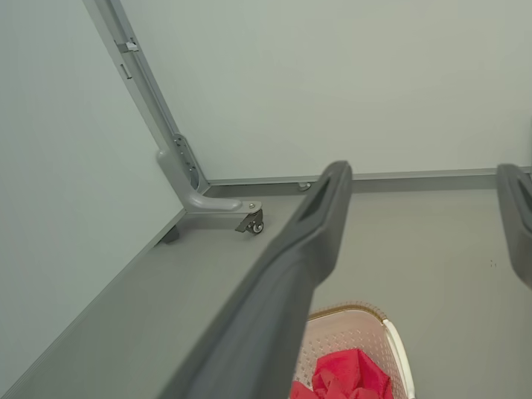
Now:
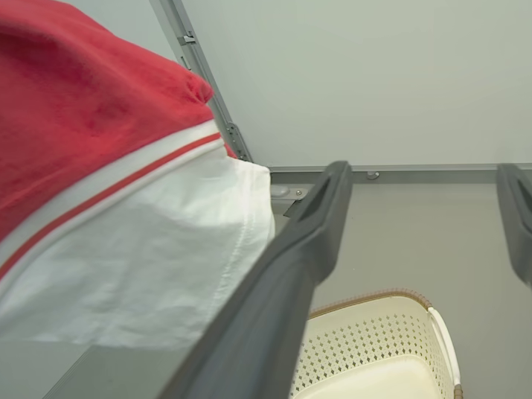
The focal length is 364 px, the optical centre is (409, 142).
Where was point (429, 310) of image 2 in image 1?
[384, 323]
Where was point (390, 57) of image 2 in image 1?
[345, 64]
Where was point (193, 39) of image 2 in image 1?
[135, 46]
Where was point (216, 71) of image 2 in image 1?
[161, 79]
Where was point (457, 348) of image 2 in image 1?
[416, 360]
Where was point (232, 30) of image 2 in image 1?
[178, 35]
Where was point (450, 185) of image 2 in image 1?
[410, 193]
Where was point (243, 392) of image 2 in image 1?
on the gripper
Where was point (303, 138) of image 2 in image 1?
[257, 148]
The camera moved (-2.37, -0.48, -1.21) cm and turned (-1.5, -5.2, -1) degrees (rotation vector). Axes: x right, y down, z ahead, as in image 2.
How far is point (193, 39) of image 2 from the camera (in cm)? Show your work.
Same point in image 1: (135, 46)
Lens distortion: too large to triangulate
Depth ≈ 92.1 cm
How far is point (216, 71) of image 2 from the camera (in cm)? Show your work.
Same point in image 1: (161, 79)
Lens distortion: small
Without the rotation = (161, 79) rotated by (1.5, 5.2, 1) degrees = (207, 69)
Shift in x = 207 − 216 = -9 px, too small to triangulate
Depth ≈ 98.0 cm
